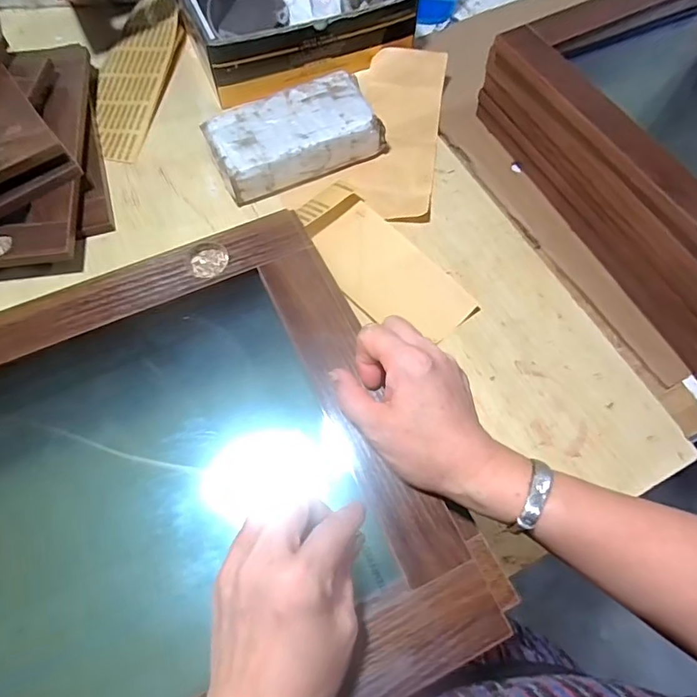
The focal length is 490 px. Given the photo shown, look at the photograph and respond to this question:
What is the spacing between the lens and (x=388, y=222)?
610 millimetres

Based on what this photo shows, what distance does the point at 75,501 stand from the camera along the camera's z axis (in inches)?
20.30

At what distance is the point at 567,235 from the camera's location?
0.63 meters

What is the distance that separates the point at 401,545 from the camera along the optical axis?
0.30 metres

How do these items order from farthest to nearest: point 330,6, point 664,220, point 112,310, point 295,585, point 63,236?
point 330,6, point 63,236, point 664,220, point 112,310, point 295,585

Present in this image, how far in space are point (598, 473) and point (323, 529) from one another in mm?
350

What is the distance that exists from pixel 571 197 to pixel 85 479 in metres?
0.66

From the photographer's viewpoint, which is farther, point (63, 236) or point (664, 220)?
point (63, 236)

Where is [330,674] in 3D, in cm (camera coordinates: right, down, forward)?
(-0.9, 15.7, 23.6)

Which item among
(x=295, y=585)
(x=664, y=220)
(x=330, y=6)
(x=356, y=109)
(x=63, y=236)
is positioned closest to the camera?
(x=295, y=585)

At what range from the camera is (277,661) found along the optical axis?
0.23m

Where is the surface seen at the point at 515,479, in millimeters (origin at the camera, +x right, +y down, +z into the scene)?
(99, 78, 290)

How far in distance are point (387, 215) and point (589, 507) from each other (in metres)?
0.43

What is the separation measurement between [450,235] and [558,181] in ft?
0.50

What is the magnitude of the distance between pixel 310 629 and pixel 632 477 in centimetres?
39.8

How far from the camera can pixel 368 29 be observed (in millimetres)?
681

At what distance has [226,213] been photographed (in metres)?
0.62

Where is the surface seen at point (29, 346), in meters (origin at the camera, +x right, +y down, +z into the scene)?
(-0.243, -0.002, 0.372)

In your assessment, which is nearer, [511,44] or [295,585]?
[295,585]

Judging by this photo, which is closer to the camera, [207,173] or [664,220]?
[664,220]

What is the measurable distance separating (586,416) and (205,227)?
1.627 feet

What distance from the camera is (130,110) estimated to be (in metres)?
0.69

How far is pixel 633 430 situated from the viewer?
0.51 meters
